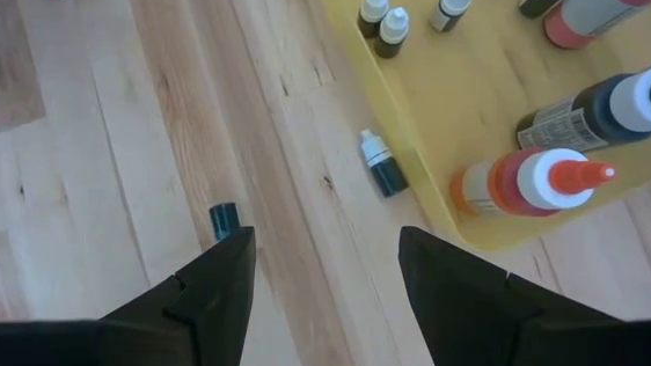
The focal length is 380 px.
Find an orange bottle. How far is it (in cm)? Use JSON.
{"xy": [523, 183], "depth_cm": 17.6}
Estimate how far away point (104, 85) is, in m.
0.29
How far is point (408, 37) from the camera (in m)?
0.27
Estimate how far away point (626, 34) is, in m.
0.26
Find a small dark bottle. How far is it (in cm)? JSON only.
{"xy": [385, 165], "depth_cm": 25.1}
